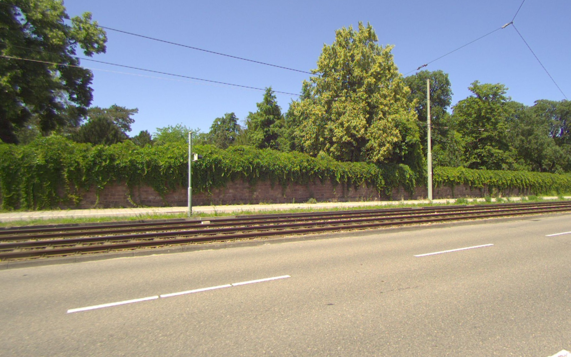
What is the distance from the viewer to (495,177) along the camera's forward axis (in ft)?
118

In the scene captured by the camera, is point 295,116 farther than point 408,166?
Yes

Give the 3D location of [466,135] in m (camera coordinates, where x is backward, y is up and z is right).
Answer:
(-41.12, 5.12, 22.69)

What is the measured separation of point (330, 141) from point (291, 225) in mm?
18429

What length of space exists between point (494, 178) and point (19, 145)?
40.8 metres

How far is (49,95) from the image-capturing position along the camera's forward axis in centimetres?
2153

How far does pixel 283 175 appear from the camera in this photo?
22682 mm

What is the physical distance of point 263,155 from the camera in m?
22.0

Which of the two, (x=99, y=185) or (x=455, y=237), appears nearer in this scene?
(x=455, y=237)

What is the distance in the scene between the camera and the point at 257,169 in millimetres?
21528

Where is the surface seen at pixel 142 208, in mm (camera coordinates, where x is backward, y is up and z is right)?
(-16446, -1384, -6916)

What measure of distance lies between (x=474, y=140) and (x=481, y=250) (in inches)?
1620

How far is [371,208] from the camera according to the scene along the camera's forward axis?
734 inches

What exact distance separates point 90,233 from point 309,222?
725 cm

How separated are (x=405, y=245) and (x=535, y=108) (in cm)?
6830

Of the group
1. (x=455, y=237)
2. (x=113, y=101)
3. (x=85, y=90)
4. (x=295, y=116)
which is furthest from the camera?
(x=113, y=101)

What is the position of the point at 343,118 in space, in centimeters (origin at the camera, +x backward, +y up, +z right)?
(-2700, 468, 472)

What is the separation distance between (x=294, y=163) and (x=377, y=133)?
8.59 meters

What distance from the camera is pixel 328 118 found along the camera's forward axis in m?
28.4

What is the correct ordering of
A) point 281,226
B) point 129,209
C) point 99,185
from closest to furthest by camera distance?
point 281,226 → point 129,209 → point 99,185

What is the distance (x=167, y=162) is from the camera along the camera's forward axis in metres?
18.5

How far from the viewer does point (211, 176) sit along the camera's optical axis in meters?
20.2

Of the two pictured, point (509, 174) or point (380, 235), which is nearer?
point (380, 235)
